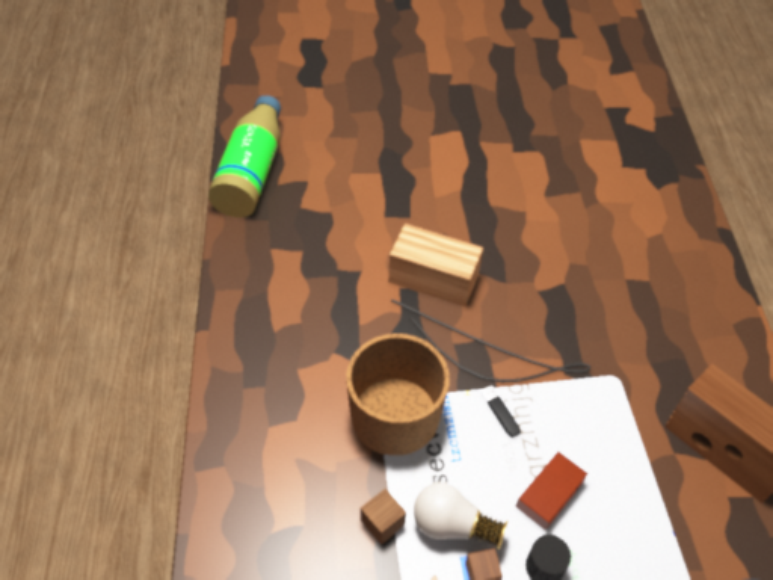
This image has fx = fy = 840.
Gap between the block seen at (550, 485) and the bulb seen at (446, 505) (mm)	24
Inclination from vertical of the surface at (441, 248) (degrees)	90
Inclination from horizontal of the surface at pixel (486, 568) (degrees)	0
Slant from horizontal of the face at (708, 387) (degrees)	0
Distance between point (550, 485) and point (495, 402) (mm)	94
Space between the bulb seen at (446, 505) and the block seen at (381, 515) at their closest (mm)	5
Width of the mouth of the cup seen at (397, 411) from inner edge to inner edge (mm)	80
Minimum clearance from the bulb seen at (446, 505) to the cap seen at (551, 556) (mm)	23
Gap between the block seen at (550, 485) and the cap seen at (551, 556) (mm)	15
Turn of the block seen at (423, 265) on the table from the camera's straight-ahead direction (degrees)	71
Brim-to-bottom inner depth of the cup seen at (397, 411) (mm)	66
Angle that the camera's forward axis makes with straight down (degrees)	37
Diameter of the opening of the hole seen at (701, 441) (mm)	20
